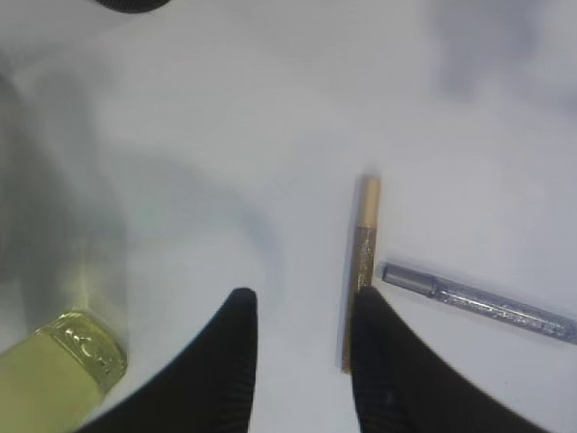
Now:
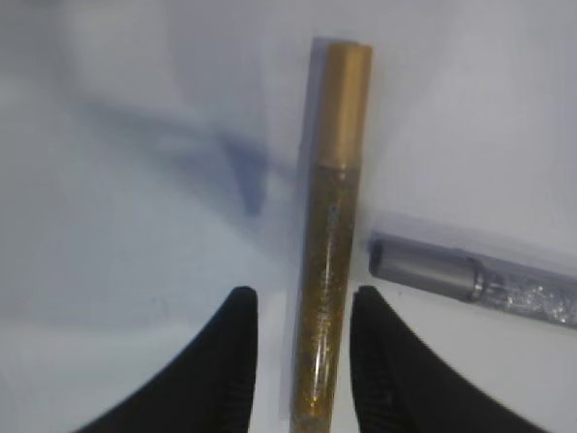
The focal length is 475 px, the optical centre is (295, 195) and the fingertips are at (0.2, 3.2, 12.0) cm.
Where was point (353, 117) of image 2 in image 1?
[373, 206]
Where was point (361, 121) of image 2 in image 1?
[376, 208]
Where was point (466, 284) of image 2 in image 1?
[427, 288]
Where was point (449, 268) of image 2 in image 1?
[419, 280]
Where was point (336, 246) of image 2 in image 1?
[365, 264]
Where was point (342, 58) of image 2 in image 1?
[367, 182]
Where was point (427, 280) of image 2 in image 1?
[408, 285]
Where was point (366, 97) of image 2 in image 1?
[378, 198]
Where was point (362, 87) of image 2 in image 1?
[376, 194]
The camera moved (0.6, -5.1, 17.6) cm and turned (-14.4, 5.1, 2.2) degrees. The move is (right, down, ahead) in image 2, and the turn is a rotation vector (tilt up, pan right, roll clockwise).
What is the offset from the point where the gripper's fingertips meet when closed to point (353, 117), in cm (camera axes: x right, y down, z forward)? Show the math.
Same point in image 1: (373, 206)
Lens distortion: small
Corrected for the turn = (373, 206) rotated by (14.4, -5.1, -2.2) degrees = (329, 83)
Disparity in y = 83 − 117 = -34 px
Pixels from centre = 83 − 195 = -112 px
Depth = (focal length × move down − pixels from centre × move ahead) ÷ disparity = (475 × (-5.1) − (-112) × 17.6) ÷ (-34) = (-2422.5 − (-1971.2)) ÷ (-34) = -451.3 ÷ (-34) = 13.3 cm
Right of the camera = (x − centre x) × depth ÷ focal length = (353 − 295) × 13.3 ÷ 475 = 1.6 cm
Down from the camera = (y − centre y) × depth ÷ focal length = (117 − 195) × 13.3 ÷ 475 = -2.2 cm
From the fingertips = (right, down, depth) − fingertips = (1.6, -2.2, 13.3) − (0.2, 3.2, 12.0) = (1.4, -5.4, 1.3) cm
Between the fingers? no
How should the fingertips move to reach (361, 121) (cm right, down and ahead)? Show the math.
Same point in image 1: (376, 208)
Lens distortion: small
Corrected for the turn = (376, 208) rotated by (14.4, -5.1, -2.2) degrees = (332, 85)
Disparity in y = 85 − 121 = -36 px
Pixels from centre = 85 − 195 = -110 px
Depth = (focal length × move down − pixels from centre × move ahead) ÷ disparity = (475 × (-5.1) − (-110) × 17.6) ÷ (-36) = (-2422.5 − (-1936)) ÷ (-36) = -486.5 ÷ (-36) = 13.5 cm
Right of the camera = (x − centre x) × depth ÷ focal length = (361 − 295) × 13.5 ÷ 475 = 1.9 cm
Down from the camera = (y − centre y) × depth ÷ focal length = (121 − 195) × 13.5 ÷ 475 = -2.1 cm
From the fingertips = (right, down, depth) − fingertips = (1.9, -2.1, 13.5) − (0.2, 3.2, 12.0) = (1.7, -5.3, 1.5) cm
Between the fingers? no
